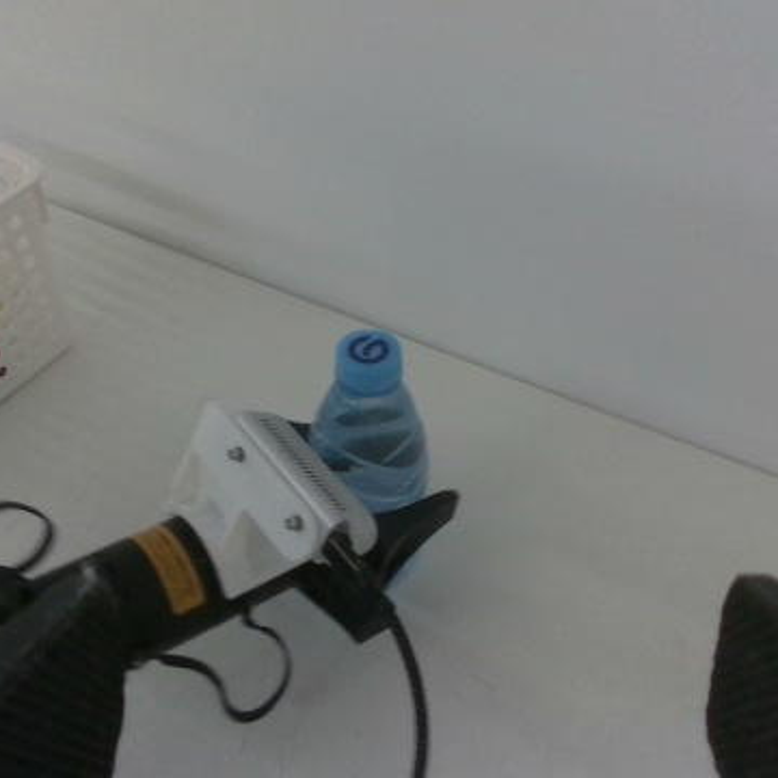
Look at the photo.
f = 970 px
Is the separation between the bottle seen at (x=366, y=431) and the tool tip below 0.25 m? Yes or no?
No.

